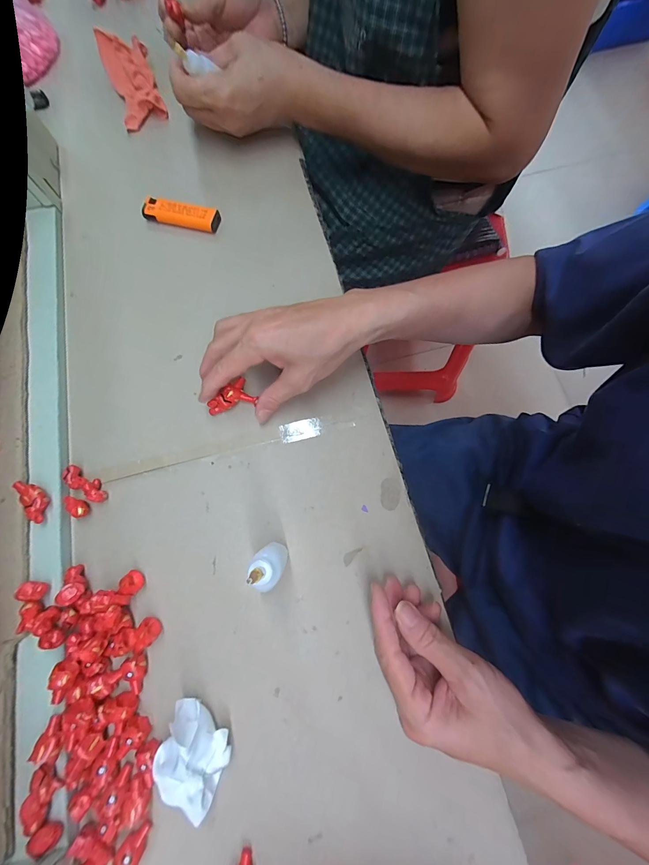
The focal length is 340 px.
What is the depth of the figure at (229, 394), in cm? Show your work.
Edges: (208, 408), (257, 396)
Physical span ≈ 4.6 cm
Span in pixels = √((257 − 208)² + (408 − 396)²) = 50 px
Depth = focal length × physical span / span in pixels = 340 × 4.6 / 50 = 31.3 cm
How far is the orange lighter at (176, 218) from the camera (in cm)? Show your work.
Edges: (141, 207), (220, 223)
Physical span ≈ 8.6 cm
Span in pixels = √((220 − 141)² + (223 − 207)²) = 81 px
Depth = focal length × physical span / span in pixels = 340 × 8.6 / 81 = 36.1 cm
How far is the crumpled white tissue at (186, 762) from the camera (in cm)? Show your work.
Edges: (206, 707), (167, 806)
Physical span ≈ 7.3 cm
Span in pixels = √((206 − 167)² + (806 − 707)²) = 106 px
Depth = focal length × physical span / span in pixels = 340 × 7.3 / 106 = 23.4 cm
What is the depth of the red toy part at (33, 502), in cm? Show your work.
Edges: (22, 481), (41, 523)
Physical span ≈ 3.8 cm
Span in pixels = √((41 − 22)² + (523 − 481)²) = 46 px
Depth = focal length × physical span / span in pixels = 340 × 3.8 / 46 = 28.1 cm
